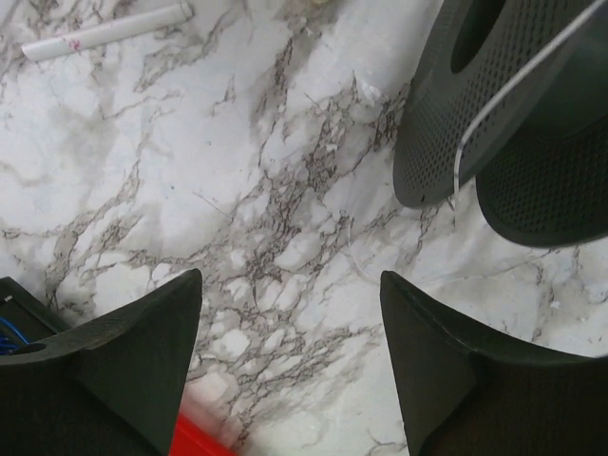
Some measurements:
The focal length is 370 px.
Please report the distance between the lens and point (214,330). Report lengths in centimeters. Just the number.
29.8

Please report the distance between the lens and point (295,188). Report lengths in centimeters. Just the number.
28.8

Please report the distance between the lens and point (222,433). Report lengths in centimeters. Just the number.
30.7

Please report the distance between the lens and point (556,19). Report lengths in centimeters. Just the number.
11.3

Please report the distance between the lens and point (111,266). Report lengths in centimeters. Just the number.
29.1

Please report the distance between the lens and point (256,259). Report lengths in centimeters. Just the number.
29.3

